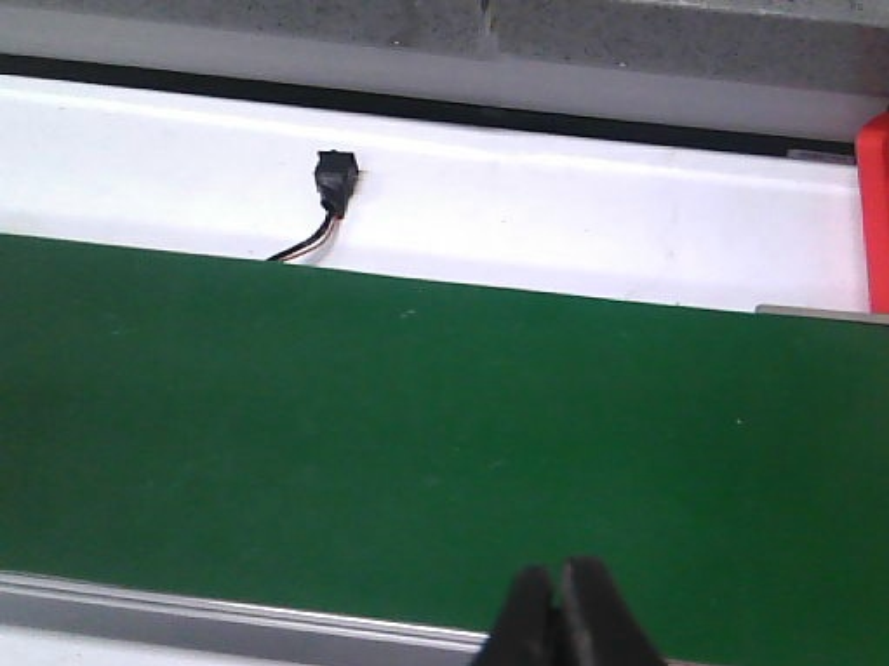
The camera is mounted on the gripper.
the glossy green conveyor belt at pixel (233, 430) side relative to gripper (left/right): Left.
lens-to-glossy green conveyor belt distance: 12.9 in.
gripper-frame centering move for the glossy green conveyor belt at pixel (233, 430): 4.9 in left, 2.2 in down.
